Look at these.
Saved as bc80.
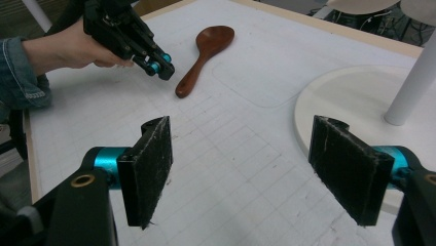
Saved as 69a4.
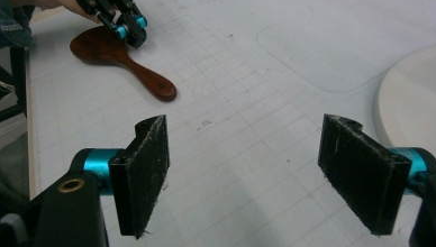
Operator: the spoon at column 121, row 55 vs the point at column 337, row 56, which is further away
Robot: The spoon at column 121, row 55 is the more distant one.
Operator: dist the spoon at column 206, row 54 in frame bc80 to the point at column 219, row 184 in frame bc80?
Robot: Close to 248 millimeters.
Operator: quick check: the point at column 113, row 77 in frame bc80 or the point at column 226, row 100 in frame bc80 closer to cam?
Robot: The point at column 226, row 100 in frame bc80.
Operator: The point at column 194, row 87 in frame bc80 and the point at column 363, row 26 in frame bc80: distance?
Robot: 1502 millimeters or so.
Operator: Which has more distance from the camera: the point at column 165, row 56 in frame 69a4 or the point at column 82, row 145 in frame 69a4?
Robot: The more distant is the point at column 165, row 56 in frame 69a4.
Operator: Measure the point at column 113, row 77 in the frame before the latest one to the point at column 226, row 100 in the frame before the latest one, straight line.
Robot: The distance is about 228 millimeters.
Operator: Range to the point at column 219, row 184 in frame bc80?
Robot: The camera is 231 millimeters from the point at column 219, row 184 in frame bc80.
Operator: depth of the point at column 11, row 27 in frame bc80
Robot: 2328 millimeters from the camera.
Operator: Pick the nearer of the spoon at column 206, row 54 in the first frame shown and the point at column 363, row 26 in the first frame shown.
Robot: The spoon at column 206, row 54 in the first frame shown, it seems.
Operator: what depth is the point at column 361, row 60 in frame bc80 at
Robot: 337 millimeters, roughly.
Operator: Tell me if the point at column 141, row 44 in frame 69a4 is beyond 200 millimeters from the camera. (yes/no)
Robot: Yes
